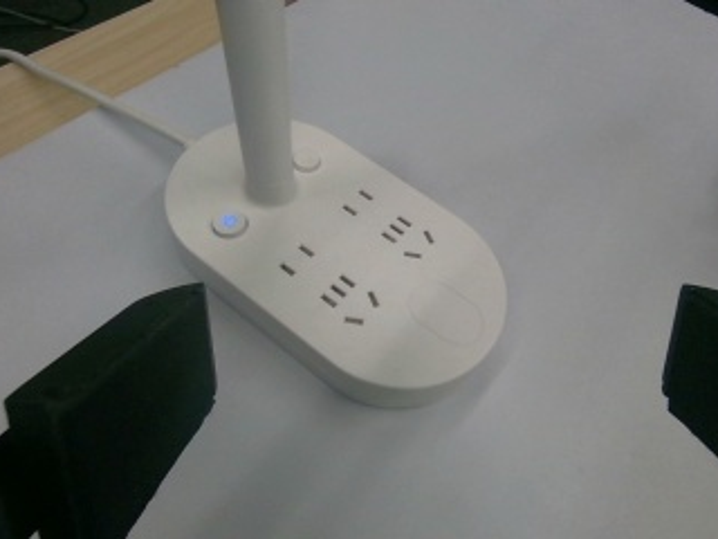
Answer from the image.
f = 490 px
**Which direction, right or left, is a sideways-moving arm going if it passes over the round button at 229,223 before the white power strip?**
right

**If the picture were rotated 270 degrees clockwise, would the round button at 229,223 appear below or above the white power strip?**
below

